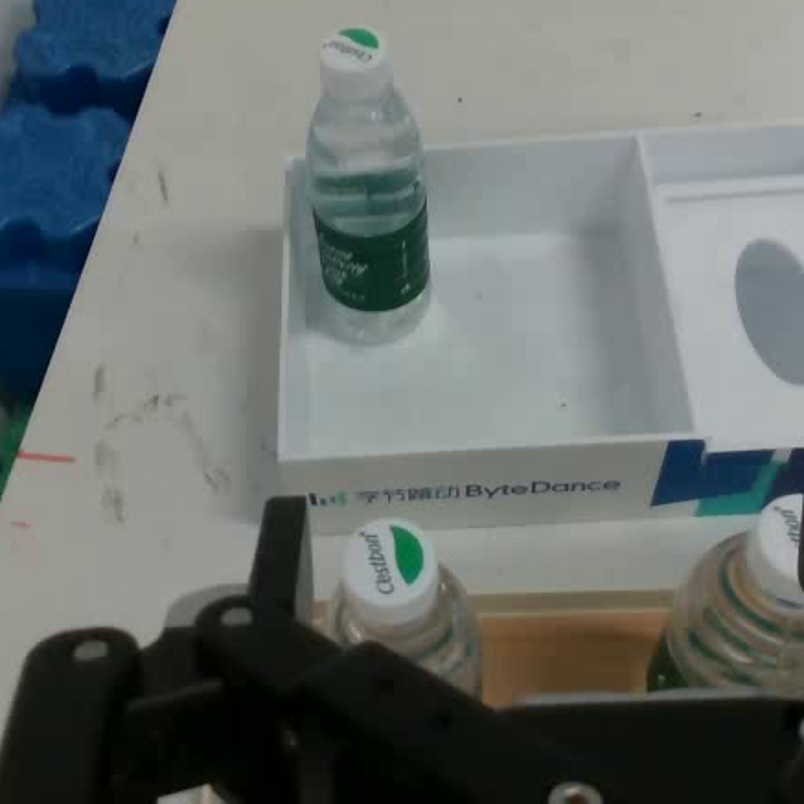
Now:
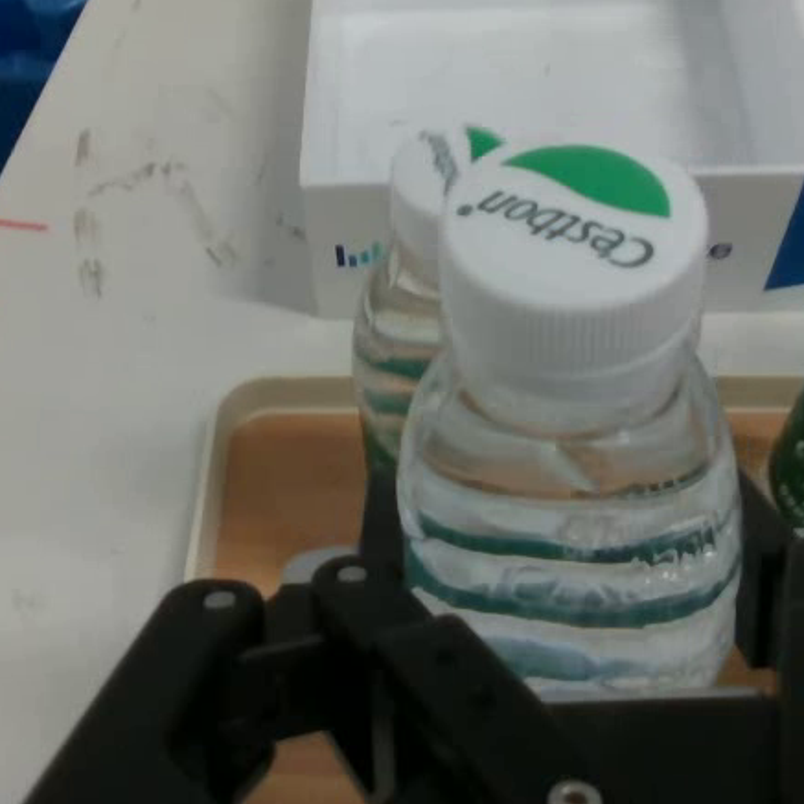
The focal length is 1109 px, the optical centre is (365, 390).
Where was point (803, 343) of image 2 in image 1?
[682, 546]
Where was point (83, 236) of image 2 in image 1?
[104, 466]
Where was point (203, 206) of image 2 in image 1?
[201, 435]
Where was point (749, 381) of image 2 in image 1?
[637, 592]
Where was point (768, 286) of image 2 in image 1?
[653, 503]
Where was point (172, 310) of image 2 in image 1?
[180, 532]
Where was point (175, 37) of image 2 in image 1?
[170, 273]
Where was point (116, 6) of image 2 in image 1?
[119, 244]
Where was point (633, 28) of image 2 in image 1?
[548, 256]
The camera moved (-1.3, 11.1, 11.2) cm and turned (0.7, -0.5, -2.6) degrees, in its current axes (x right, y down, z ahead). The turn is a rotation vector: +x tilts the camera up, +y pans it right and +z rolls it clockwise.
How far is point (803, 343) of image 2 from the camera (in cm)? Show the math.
In image 1: (682, 546)
Lens distortion: small
With the camera's turn undone = (682, 546) rotated by (-0.7, 0.5, 2.6) degrees = (685, 575)
Parallax in y = 575 - 343 = 232 px
Pixels from centre = 575 - 390 = 185 px
Depth = (focal length · move down - pixels from centre · move ahead) / parallax = (1109 · 11.1 - 185 · 11.2) / 232 = (12309.9 - 2072) / 232 = 10237.9 / 232 = 44.1 cm
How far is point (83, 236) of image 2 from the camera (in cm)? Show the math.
In image 1: (104, 466)
Lens distortion: small
With the camera's turn undone = (104, 466) rotated by (-0.7, 0.5, 2.6) degrees = (110, 468)
Parallax in y = 468 - 236 = 232 px
Pixels from centre = 468 - 390 = 78 px
Depth = (focal length · move down - pixels from centre · move ahead) / parallax = (1109 · 11.1 - 78 · 11.2) / 232 = (12309.9 - 873.6) / 232 = 11436.3 / 232 = 49.3 cm
